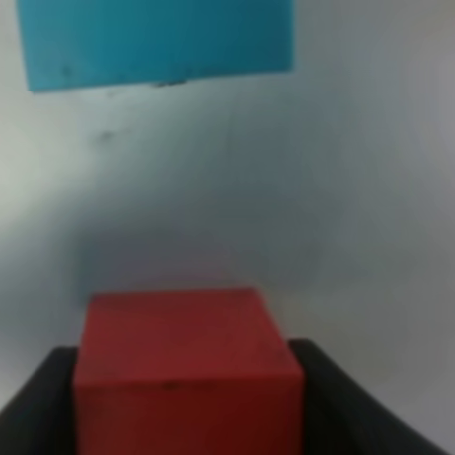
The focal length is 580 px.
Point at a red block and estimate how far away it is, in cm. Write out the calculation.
Position in the image: (189, 372)
Endpoints: (75, 372), (301, 372)
Span in pixels = 301 - 75 = 226 px
True span ≈ 4.2 cm
Depth = focal length × true span / span in pixels = 580 × 4.2 / 226 = 10.8 cm
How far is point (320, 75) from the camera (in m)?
0.125
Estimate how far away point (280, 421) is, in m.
0.108
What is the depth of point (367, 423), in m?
0.098
